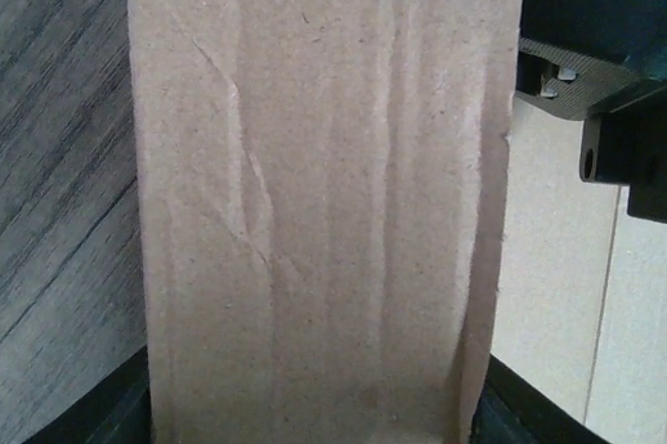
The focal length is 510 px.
I need to know whether the paper box @ (316, 185) is less than 2.8 centimetres from the hand's fingertips. Return JSON.
=> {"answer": false}
